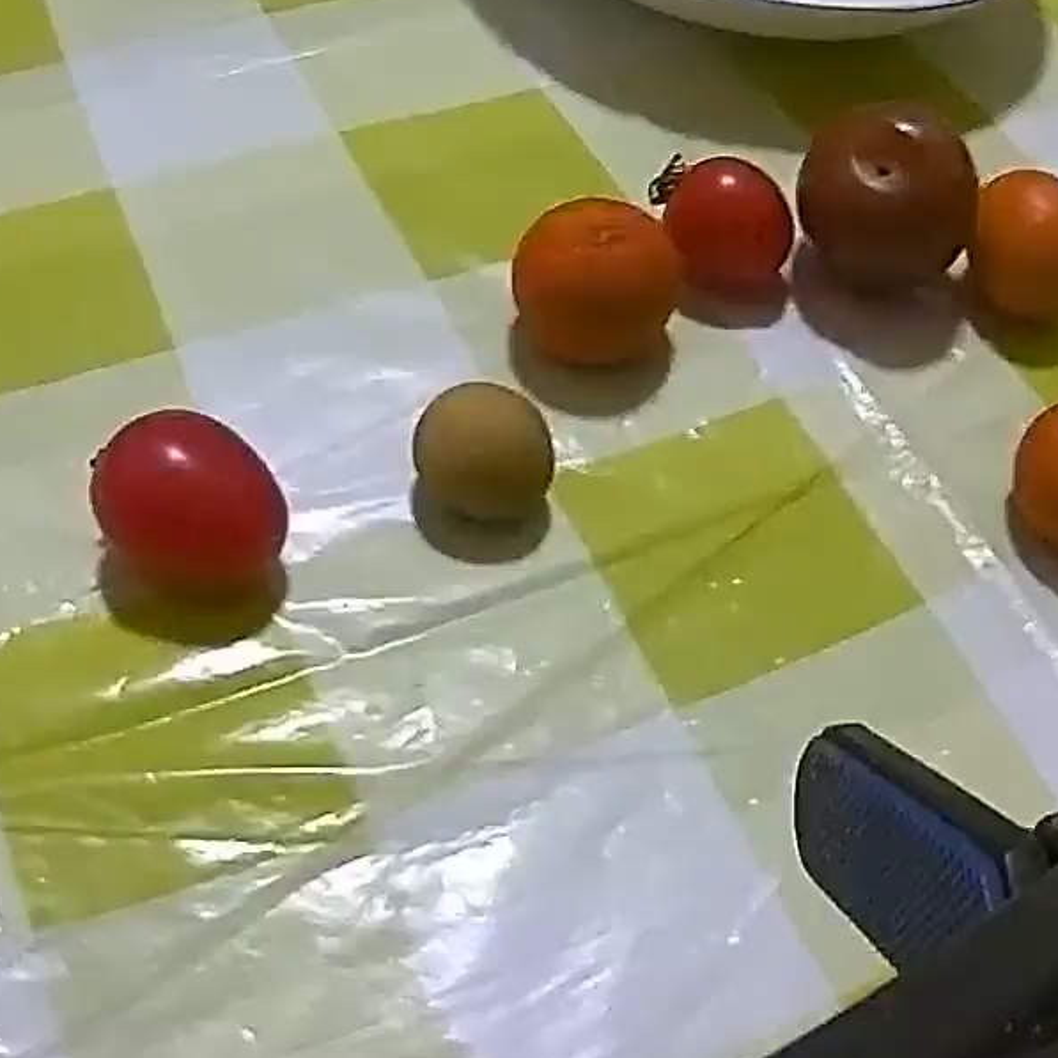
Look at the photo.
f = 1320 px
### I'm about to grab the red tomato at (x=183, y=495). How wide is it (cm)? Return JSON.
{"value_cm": 4}

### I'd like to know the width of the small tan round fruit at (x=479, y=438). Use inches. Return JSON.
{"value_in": 1}

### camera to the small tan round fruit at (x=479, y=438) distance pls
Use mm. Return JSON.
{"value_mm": 235}

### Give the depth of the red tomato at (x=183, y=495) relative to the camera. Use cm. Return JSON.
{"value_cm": 22}

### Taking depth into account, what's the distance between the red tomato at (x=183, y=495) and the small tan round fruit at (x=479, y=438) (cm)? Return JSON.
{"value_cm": 5}

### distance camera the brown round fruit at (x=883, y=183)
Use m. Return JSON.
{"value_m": 0.26}

